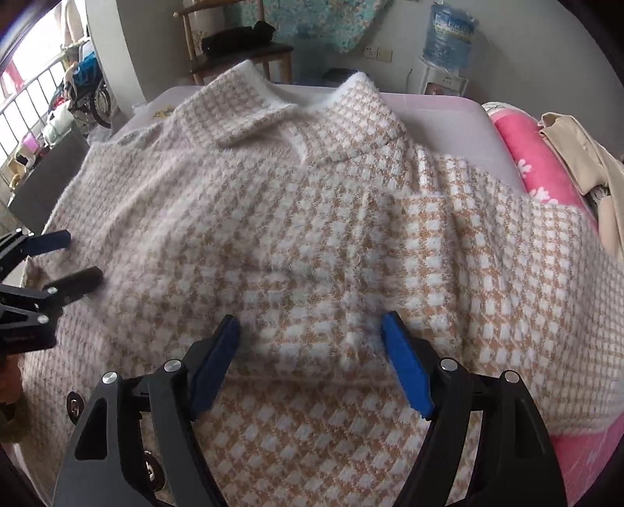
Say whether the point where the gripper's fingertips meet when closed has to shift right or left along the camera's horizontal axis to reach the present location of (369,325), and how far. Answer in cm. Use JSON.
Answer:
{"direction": "right", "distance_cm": 2.6}

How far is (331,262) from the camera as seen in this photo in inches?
4.94

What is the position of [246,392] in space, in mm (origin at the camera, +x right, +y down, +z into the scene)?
(-33, 69, 106)

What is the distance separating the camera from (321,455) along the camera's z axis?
0.290ft

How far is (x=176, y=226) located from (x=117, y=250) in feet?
0.192

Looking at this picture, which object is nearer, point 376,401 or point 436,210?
point 376,401

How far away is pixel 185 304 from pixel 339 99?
0.746 ft

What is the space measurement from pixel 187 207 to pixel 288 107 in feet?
0.450

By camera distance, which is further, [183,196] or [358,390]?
[183,196]

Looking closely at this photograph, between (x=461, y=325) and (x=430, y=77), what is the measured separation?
52.25 inches

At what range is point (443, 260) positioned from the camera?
0.386ft

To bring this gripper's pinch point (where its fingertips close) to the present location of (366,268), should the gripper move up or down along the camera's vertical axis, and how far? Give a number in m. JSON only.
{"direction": "up", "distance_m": 0.031}

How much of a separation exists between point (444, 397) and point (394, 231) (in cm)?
9.9

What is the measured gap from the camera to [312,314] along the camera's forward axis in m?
0.112

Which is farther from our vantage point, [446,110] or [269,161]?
[446,110]

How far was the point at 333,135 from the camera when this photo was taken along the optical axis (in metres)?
0.188

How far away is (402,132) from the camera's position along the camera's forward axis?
0.555 feet

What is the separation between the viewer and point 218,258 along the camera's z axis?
0.420 feet

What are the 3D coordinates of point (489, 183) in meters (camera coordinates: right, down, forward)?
(0.146, -0.060, 0.148)

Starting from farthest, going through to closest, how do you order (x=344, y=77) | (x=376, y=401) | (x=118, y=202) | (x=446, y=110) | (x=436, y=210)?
(x=344, y=77) → (x=446, y=110) → (x=118, y=202) → (x=436, y=210) → (x=376, y=401)

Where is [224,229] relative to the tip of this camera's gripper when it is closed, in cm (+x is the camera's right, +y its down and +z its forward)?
(-5.2, -5.3, 0.8)

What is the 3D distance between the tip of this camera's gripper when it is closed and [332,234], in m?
0.052

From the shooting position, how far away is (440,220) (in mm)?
129

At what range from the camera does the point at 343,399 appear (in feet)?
0.338

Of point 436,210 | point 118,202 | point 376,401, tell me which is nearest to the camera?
point 376,401

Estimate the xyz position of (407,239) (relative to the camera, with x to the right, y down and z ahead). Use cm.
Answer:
(5.7, -1.1, 13.3)

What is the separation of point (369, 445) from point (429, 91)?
142.3 cm
